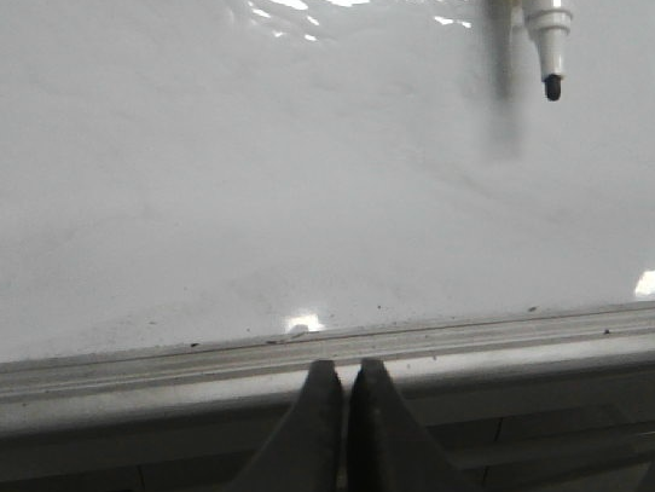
If I'm looking through this camera, how far away is pixel 477,348?
around 19.3 cm

How far away from the viewer does pixel 264,331 sit?
around 18.4 cm

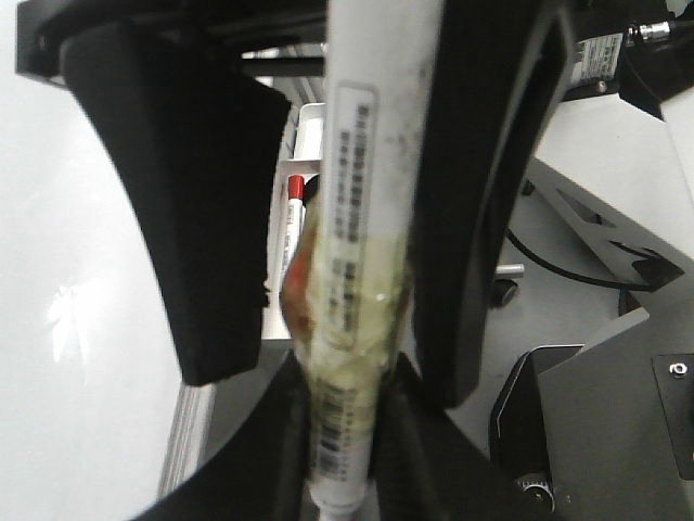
If I'm looking through this camera, how far away is pixel 161,502?
around 6.2 cm

How far away from the viewer does pixel 64,277 sit?
around 28.4 cm

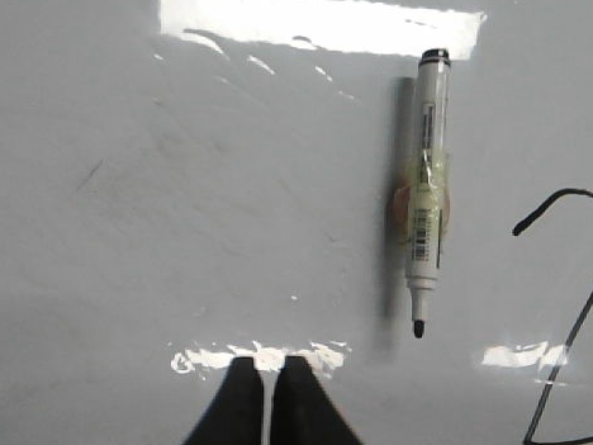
If I'm looking through this camera, how far away is pixel 480,126?
around 32.4 cm

How far away from the viewer does pixel 503,31 sit?
around 33.4 cm

